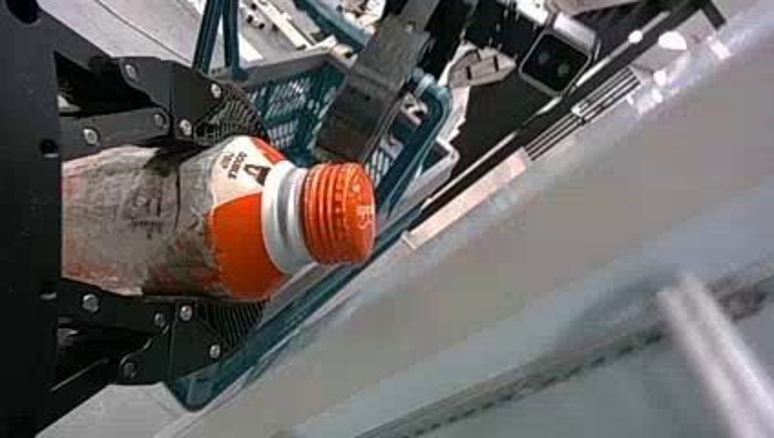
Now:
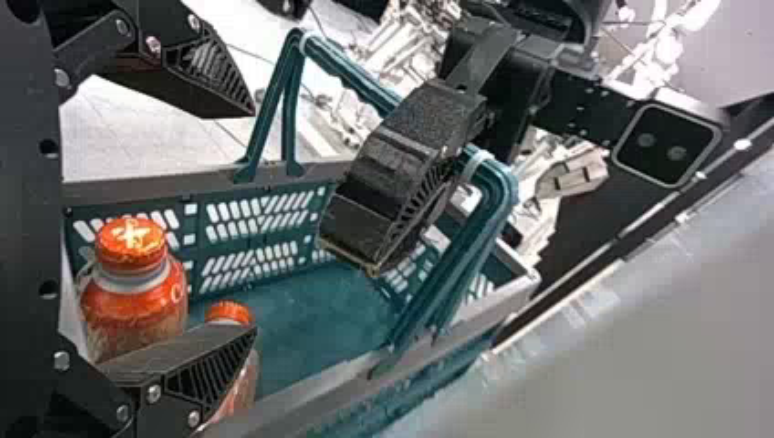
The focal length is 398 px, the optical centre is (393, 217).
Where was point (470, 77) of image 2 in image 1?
[418, 12]
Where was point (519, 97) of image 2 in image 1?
[453, 25]
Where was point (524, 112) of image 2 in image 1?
[457, 38]
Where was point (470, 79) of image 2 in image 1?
[418, 14]
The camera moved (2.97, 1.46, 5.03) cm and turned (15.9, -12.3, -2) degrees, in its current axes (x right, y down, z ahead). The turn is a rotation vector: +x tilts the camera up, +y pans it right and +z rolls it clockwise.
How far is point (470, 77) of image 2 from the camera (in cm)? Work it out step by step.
In image 1: (418, 12)
Lens distortion: small
Without the rotation = (418, 12) rotated by (-15.9, 12.3, 2) degrees = (505, 135)
Shift in y = 135 − 77 = 58 px
Pixels from centre = 135 − 217 = -82 px
Depth = (focal length × move down − pixels from centre × move ahead) / shift = (398 × 1.46 − (-82) × 5.03) / 58 = (581.08 − (-412.46)) / 58 = 993.54 / 58 = 17.1 cm
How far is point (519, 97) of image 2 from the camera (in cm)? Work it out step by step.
In image 1: (453, 25)
Lens distortion: small
Without the rotation = (453, 25) rotated by (-15.9, 12.3, 2) degrees = (540, 145)
Shift in y = 145 − 97 = 48 px
Pixels from centre = 145 − 217 = -72 px
Depth = (focal length × move down − pixels from centre × move ahead) / shift = (398 × 1.46 − (-72) × 5.03) / 48 = (581.08 − (-362.16)) / 48 = 943.24 / 48 = 19.7 cm
